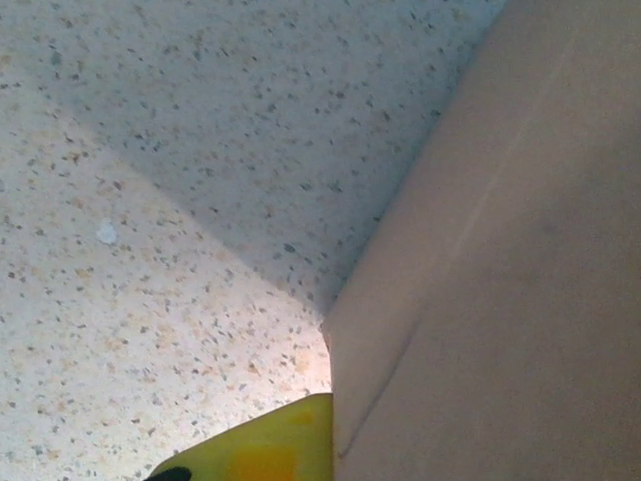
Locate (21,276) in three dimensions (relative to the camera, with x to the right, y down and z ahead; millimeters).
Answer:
(-118, 14, 184)

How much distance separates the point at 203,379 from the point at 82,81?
129 mm

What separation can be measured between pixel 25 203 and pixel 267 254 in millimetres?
97

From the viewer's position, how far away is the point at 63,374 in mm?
185

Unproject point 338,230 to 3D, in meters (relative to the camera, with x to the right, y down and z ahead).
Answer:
(0.008, -0.004, 0.194)

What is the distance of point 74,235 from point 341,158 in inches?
4.40

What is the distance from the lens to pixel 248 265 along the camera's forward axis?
0.191 m

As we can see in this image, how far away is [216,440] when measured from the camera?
2.80 inches

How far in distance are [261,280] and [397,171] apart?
7.3 centimetres

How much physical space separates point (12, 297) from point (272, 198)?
110mm

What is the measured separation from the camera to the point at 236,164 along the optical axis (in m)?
0.190

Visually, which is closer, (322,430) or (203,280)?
(322,430)

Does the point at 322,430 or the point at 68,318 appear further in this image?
the point at 68,318

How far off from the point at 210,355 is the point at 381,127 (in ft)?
0.388

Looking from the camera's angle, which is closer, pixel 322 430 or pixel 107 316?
pixel 322 430

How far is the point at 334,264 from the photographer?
0.194 metres

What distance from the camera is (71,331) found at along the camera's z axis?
18.5 centimetres

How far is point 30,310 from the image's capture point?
184 mm

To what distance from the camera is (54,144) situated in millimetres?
185

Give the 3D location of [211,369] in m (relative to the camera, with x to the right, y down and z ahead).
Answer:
(-0.045, 0.053, 0.190)

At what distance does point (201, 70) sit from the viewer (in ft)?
0.620
